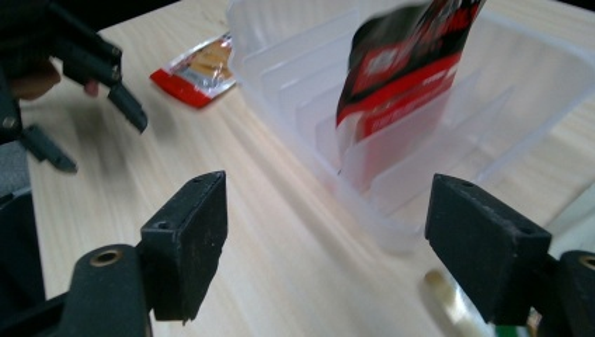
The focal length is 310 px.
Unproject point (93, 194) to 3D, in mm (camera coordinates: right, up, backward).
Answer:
(-174, -22, -259)

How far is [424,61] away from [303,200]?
12.6cm

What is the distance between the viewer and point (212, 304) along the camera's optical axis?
195 mm

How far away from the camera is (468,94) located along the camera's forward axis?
228 millimetres

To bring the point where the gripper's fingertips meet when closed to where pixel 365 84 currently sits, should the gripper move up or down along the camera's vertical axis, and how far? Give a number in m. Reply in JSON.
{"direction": "up", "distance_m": 0.050}

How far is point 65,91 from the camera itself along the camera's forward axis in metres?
0.355

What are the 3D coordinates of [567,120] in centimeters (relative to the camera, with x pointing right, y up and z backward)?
(23.3, 4.2, -26.1)

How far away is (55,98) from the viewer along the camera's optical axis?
0.347m

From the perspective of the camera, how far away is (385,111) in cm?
18.1

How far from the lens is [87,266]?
61 mm

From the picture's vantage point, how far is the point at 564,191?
0.221 meters

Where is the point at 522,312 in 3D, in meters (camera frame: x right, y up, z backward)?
(0.051, -0.033, -0.068)

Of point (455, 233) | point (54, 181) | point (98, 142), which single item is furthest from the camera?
point (98, 142)

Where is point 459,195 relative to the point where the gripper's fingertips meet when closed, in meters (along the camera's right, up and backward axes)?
(0.036, -0.001, 0.029)

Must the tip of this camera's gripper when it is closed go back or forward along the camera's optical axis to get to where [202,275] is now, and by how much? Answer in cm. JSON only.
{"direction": "back", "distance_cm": 3.4}

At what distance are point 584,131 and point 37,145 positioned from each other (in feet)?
1.369

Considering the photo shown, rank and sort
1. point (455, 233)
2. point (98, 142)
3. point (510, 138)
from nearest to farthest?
point (455, 233) < point (510, 138) < point (98, 142)

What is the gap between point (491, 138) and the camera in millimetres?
236

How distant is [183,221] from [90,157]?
276mm

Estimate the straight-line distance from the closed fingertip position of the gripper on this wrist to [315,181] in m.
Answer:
0.134

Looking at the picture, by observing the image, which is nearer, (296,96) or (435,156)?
(435,156)

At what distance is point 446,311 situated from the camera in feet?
0.575

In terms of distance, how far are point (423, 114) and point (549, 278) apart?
0.523 feet

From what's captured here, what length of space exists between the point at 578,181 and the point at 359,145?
17.7cm

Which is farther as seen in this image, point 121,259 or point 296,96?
point 296,96

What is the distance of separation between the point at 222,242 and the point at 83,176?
0.247 m

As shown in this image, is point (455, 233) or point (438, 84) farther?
point (438, 84)
